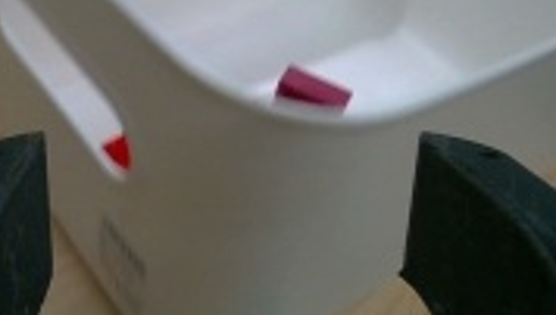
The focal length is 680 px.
**From this vantage point, how far off is the surface at 357,310?
[a] 15.9 cm
[b] 28.6 cm
[c] 51.4 cm**
b

**camera to the surface at 354,304 distance pls
[a] 28.5 cm
[b] 16.2 cm**
a

**Tell me how far into the scene the surface at 64,185 sits, measured from the camera.
[a] 13.3 cm
[b] 7.6 cm
[c] 23.3 cm**
c

**Can you tell how far the surface at 220,151 is from the camera?
[a] 14.6 cm
[b] 89.3 cm
[c] 48.9 cm
[d] 26.7 cm**
a

**distance from camera to the surface at 101,45?
[a] 8.5 cm
[b] 4.6 cm
[c] 15.9 cm**
c

**So how far away from us is the surface at 420,110 in this picture?
[a] 9.0 cm
[b] 5.5 cm
[c] 14.7 cm
[d] 23.9 cm**
c

